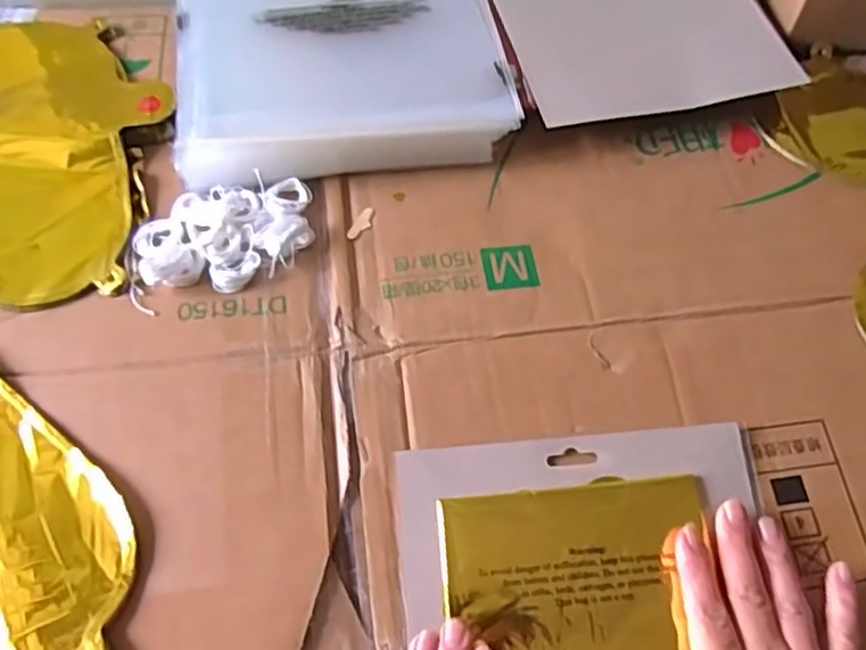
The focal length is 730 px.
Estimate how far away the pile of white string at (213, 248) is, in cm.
45.0
